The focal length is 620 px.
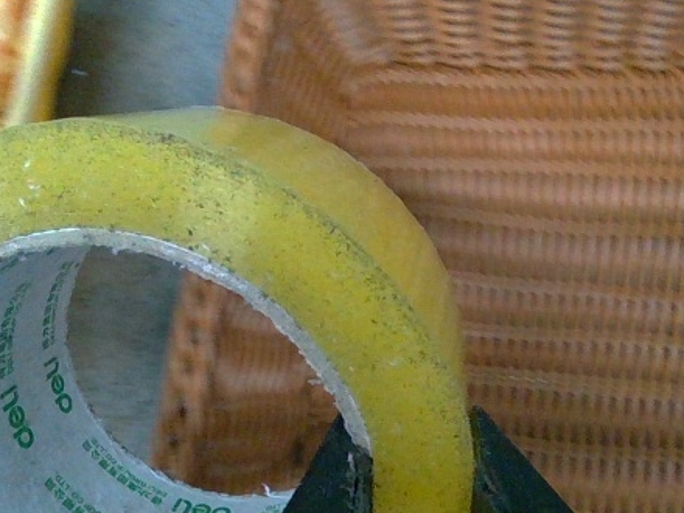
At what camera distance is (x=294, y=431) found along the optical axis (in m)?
0.234

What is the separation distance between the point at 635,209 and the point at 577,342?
59 millimetres

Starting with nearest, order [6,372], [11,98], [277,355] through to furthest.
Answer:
[6,372], [277,355], [11,98]

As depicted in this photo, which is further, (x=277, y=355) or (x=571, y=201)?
(x=571, y=201)

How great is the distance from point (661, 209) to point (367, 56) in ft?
0.449

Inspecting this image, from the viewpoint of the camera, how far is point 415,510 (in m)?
0.087

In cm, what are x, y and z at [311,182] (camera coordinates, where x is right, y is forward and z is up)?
(-0.4, 8.7, 1.0)

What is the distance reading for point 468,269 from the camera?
0.801ft

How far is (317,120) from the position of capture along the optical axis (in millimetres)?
260

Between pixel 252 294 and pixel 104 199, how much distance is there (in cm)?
2.2

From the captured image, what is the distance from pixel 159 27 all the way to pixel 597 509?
0.293 meters

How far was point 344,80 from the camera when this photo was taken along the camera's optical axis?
274 millimetres

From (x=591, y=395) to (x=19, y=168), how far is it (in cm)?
20.5

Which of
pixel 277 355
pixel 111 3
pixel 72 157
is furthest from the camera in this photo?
pixel 111 3

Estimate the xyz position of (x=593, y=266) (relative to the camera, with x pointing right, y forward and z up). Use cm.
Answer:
(9.7, 23.8, -0.4)

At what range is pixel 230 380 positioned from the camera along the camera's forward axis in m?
0.204

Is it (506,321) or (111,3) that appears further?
(111,3)

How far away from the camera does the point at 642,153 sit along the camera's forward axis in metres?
0.250

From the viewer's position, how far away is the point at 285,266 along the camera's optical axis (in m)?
0.080

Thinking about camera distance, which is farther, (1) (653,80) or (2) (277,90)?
(1) (653,80)

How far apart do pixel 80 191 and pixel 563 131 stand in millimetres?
222

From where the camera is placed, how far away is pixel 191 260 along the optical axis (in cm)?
8.1

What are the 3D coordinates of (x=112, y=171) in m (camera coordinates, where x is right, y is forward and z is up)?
(-0.029, 0.079, 0.011)
